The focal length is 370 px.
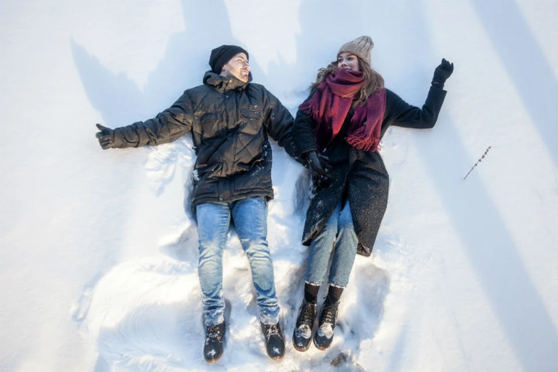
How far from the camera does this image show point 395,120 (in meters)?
2.40

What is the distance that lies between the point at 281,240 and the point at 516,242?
1513 mm

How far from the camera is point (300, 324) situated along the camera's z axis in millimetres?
2133

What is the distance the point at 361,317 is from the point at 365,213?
25.9 inches

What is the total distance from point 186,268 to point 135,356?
537 mm

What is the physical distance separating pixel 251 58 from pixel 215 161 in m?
0.98

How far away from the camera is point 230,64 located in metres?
2.38

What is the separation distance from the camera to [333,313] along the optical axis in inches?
84.3

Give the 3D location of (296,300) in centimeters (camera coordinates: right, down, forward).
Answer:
(11, 72, 232)

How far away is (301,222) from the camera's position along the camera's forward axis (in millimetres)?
2375

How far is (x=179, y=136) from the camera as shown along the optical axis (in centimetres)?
235

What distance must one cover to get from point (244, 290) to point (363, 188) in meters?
0.97

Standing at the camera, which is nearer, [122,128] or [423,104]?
[122,128]

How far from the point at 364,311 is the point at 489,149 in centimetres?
143

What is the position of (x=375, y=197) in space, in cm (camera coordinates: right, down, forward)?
(57, 7, 218)

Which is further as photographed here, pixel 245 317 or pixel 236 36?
pixel 236 36

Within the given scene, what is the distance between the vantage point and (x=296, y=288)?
2344 mm

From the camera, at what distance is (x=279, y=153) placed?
2.53 metres

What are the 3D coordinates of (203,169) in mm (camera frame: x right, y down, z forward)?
(-468, -102, 2277)

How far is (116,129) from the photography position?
2203mm
